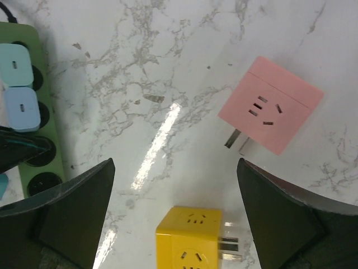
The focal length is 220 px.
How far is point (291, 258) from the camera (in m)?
0.080
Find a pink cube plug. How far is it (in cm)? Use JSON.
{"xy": [271, 106], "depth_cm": 17.2}
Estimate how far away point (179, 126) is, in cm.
25.2
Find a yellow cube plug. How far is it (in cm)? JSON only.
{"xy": [190, 238], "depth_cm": 19.5}
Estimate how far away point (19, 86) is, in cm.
22.4
